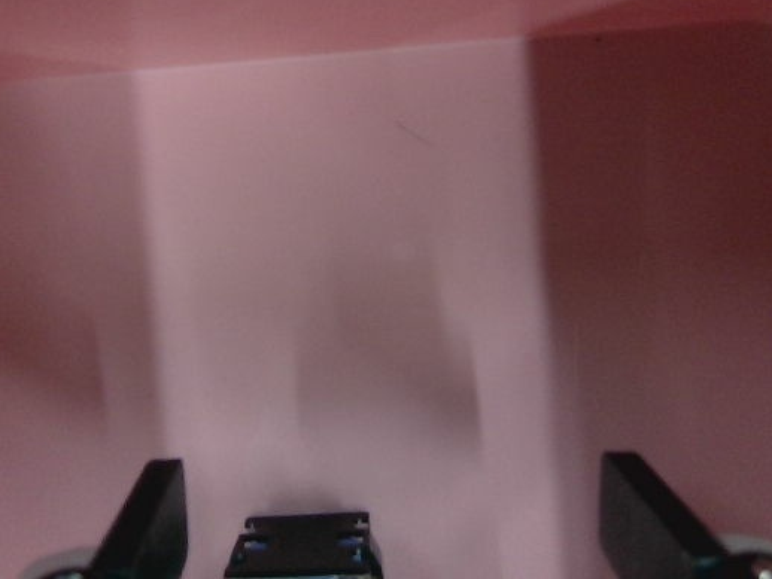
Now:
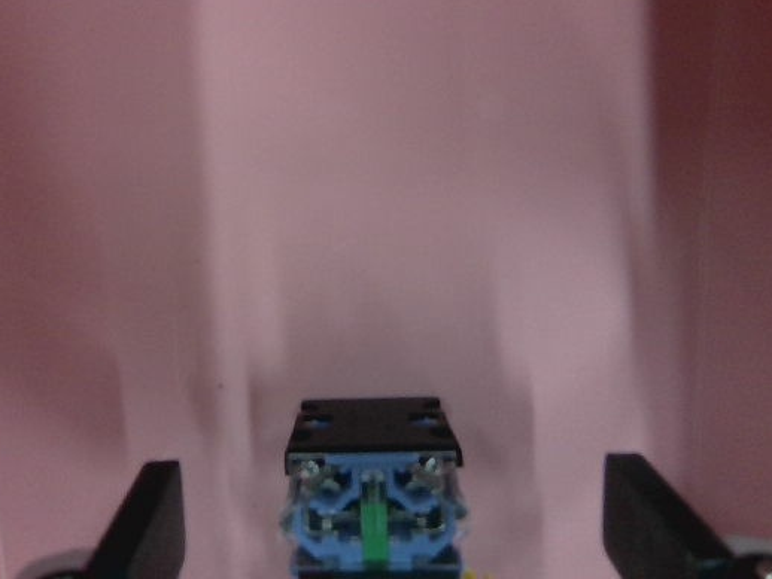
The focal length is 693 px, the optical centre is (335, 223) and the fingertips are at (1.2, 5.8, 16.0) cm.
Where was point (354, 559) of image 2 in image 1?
out of view
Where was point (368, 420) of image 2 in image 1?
[299, 544]
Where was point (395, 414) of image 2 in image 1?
[324, 536]
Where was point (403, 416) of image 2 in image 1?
[331, 536]
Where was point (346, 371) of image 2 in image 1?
[284, 491]
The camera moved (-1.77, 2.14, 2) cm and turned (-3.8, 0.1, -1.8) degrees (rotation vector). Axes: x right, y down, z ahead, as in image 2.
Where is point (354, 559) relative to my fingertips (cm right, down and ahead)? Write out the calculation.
Same point in image 1: out of view, so can't triangulate
Depth ≈ 13.3 cm
Right of the camera = (x - centre x) * depth / focal length = (354 - 335) * 13.3 / 693 = 0.4 cm
Down from the camera = (y - centre y) * depth / focal length = (559 - 223) * 13.3 / 693 = 6.4 cm
From the fingertips = (right, down, depth) - fingertips = (0.4, 6.4, 13.3) - (1.2, 5.8, 16.0) = (-0.8, 0.6, -2.7) cm
Between the fingers? maybe
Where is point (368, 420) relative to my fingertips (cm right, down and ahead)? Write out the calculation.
Same point in image 1: (299, 544)
Lens distortion: small
Corrected for the turn = (299, 544) rotated by (3.8, -0.1, 1.8) degrees = (290, 489)
Disparity in x = 290 - 368 = -78 px
Pixels from centre = 290 - 335 = -45 px
Depth = (focal length * move right - pixels from centre * move ahead) / disparity = (693 * (-1.77) - (-45) * 2) / (-78) = (-1226.61 - (-90)) / (-78) = -1136.61 / (-78) = 14.6 cm
Right of the camera = (x - centre x) * depth / focal length = (368 - 335) * 14.6 / 693 = 0.7 cm
Down from the camera = (y - centre y) * depth / focal length = (420 - 223) * 14.6 / 693 = 4.2 cm
From the fingertips = (right, down, depth) - fingertips = (0.7, 4.2, 14.6) - (1.2, 5.8, 16.0) = (-0.5, -1.6, -1.4) cm
Between the fingers? maybe
